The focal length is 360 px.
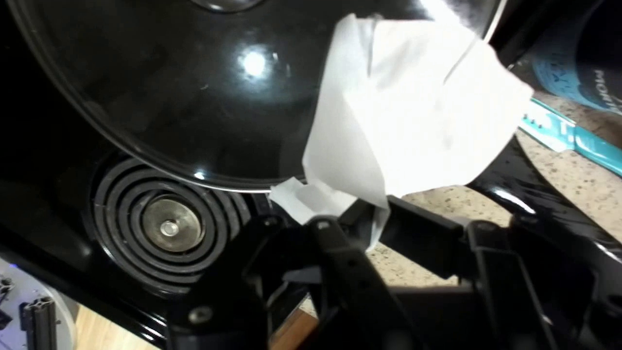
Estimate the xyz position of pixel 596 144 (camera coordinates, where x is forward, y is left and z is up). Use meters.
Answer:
(0.306, -0.243, 0.027)

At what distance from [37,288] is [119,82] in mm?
301

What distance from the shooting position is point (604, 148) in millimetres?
306

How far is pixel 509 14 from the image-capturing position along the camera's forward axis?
24.1 cm

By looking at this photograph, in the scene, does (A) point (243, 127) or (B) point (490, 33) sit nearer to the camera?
(B) point (490, 33)

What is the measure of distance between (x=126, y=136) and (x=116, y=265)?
18.5 centimetres

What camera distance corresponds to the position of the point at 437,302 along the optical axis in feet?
0.30

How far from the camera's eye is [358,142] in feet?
0.50

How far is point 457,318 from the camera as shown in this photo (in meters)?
0.09

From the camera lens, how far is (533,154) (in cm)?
32.7

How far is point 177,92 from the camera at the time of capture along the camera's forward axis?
23.3cm

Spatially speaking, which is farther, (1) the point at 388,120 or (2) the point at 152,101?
(2) the point at 152,101

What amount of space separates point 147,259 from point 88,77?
7.35 inches

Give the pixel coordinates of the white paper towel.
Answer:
(432,122)

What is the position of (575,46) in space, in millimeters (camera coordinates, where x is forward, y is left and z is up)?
(234, -172, 85)

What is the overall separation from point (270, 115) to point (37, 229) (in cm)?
28.5

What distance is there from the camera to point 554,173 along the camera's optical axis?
33.1 centimetres

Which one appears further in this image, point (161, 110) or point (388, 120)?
point (161, 110)
